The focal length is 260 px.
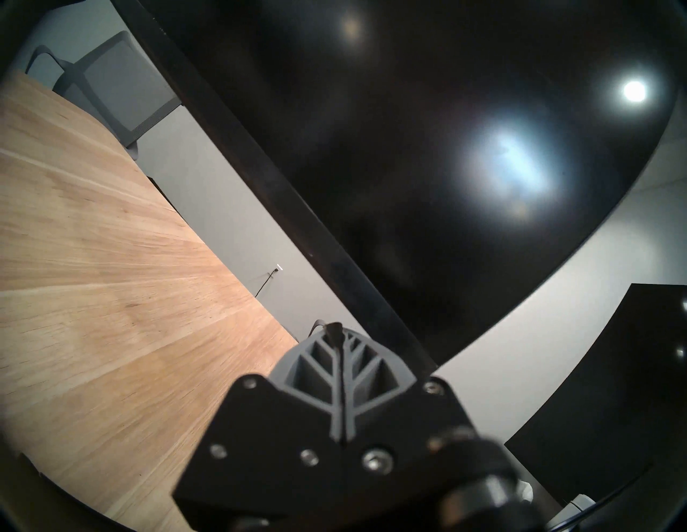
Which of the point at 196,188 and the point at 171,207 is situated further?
the point at 196,188

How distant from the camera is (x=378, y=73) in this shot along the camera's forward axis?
130mm

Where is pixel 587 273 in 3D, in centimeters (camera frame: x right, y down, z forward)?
(161.9, 9.1, 144.7)

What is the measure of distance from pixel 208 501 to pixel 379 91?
16.9cm

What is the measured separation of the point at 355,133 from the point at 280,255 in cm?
233.0

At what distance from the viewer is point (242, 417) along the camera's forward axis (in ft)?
0.203

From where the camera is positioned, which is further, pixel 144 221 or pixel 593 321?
pixel 593 321

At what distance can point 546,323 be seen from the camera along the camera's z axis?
1.441m

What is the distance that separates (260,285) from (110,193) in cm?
206.7

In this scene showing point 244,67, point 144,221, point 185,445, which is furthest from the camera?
point 144,221

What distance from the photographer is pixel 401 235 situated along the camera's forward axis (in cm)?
13.4

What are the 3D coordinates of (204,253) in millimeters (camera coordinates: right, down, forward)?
(-290, -13, 546)

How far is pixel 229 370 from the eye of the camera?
0.325 meters

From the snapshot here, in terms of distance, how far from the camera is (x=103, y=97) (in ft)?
2.513

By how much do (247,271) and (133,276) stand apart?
7.136 ft

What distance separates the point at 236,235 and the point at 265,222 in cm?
30.3

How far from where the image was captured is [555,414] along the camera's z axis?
2.657ft

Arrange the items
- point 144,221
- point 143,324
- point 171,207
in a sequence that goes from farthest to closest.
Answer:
point 171,207, point 144,221, point 143,324

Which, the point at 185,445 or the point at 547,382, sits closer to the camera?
the point at 185,445

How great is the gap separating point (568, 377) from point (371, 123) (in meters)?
1.320

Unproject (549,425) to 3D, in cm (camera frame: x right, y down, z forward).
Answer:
(78.4, 62.0, 79.0)

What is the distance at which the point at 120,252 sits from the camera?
30.2 centimetres

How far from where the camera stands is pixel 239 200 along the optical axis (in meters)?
2.407
